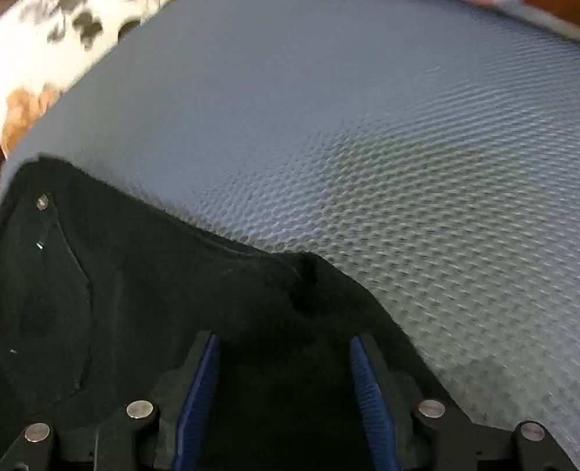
Estimate the real-world distance between pixel [486, 469] and pixel [398, 248].
1) 0.071 meters
2) 0.104 meters
2
Estimate the real-world distance between pixel [390, 462] and pixel [167, 439].
1) 0.049 meters
2) 0.030 meters
1
Estimate the real-world distance between pixel [76, 50] and pixel [539, 196].
1) 0.217 meters
2) 0.481 meters
3) 0.717 meters
4) 0.323 meters
3
Which sits in front relative to the camera, pixel [539, 196] or pixel [486, 469]?
1) pixel [486, 469]
2) pixel [539, 196]
1
Less than 0.1 meters from the camera: is that where pixel [390, 462] is?
1) Yes
2) No
1
